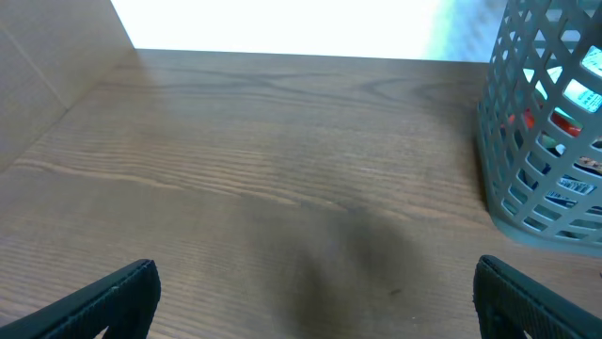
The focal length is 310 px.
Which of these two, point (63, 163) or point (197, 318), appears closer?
point (197, 318)

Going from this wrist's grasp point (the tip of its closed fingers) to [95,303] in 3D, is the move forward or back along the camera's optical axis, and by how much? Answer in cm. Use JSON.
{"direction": "back", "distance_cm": 2.3}

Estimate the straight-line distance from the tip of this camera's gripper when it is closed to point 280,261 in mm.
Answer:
248

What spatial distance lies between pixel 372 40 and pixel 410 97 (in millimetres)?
146

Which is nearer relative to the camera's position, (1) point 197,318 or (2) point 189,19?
(1) point 197,318

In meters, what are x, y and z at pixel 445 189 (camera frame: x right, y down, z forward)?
(0.177, 0.024, 0.379)

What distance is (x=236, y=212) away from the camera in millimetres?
379

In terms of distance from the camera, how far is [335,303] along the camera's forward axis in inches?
11.85

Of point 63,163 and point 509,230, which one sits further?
point 63,163

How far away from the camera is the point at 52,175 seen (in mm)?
442

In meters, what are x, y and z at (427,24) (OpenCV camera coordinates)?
(0.215, -0.253, 0.525)

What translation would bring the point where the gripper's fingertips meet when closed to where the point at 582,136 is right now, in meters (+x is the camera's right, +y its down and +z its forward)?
(0.187, -0.056, 0.105)

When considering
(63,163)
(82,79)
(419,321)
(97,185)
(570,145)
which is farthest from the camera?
(82,79)

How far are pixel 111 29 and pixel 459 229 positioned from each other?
0.724 meters

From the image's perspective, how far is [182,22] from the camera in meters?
0.616

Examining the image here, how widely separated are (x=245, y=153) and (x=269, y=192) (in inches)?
3.22

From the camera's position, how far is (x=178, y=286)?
0.323m

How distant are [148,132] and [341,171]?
1.043 feet

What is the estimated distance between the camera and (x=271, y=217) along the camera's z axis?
370 millimetres

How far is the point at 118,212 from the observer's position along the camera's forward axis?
0.391 metres

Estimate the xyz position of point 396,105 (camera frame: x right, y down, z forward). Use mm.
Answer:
(150, -103, 490)

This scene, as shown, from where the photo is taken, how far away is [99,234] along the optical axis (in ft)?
1.219

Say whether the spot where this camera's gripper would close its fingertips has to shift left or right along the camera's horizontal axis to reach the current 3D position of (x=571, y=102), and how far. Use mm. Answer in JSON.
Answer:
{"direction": "right", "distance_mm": 180}

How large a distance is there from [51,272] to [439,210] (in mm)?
453

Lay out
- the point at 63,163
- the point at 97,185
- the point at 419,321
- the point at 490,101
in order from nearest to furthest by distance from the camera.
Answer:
the point at 419,321 < the point at 490,101 < the point at 97,185 < the point at 63,163

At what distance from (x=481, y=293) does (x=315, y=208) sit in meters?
0.292

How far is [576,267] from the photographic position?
12.06 inches
